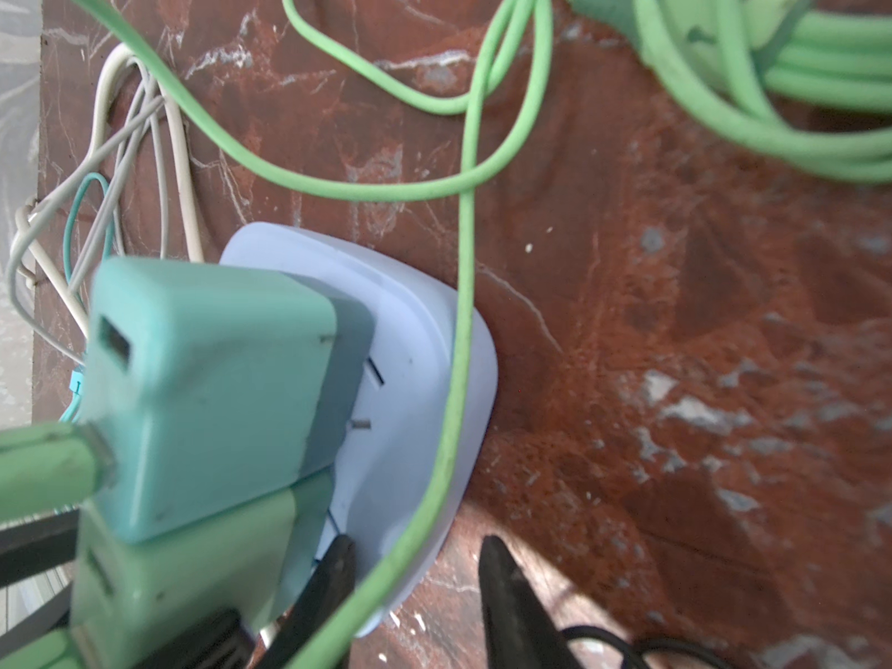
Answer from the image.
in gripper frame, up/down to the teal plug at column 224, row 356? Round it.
Move 0.06 metres up.
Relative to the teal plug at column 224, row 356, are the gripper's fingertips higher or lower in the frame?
The gripper's fingertips are lower in the frame.
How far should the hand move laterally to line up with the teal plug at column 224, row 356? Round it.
Maybe 0.03 metres left.
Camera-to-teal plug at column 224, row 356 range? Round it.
0.06 metres.
